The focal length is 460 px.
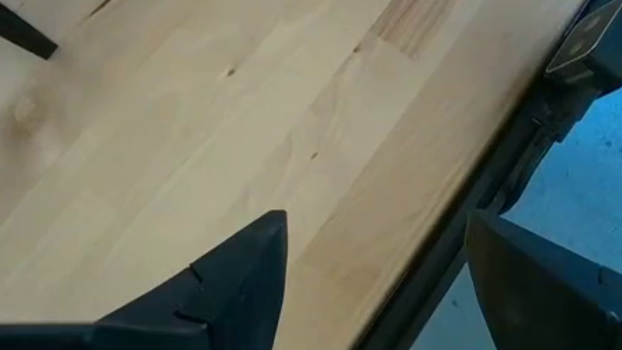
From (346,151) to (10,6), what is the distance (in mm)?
217

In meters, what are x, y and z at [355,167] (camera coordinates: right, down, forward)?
(0.026, -0.004, 0.262)

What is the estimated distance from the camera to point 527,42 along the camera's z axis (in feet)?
0.901

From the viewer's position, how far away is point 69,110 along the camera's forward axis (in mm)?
264

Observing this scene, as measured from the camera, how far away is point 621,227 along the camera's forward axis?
107.1 cm

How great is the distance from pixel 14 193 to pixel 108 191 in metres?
0.051

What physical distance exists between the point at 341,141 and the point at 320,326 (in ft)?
0.341

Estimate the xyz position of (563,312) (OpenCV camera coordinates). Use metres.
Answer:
(0.037, 0.020, 0.065)

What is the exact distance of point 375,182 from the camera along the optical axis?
0.262 m

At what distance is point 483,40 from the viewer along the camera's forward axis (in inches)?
10.78

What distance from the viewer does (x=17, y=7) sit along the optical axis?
27.2cm

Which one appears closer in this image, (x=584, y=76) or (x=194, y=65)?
(x=584, y=76)

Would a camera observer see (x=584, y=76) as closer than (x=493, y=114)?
Yes

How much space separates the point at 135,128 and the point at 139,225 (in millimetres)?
55

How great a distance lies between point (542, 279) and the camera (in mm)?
70

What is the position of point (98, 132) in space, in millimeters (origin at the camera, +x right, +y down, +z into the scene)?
(-120, -24, 263)

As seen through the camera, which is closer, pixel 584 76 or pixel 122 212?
pixel 584 76

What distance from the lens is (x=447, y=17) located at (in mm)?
275

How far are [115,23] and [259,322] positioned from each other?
24.6cm

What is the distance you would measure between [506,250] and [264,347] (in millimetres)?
49

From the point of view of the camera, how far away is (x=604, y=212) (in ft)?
3.530
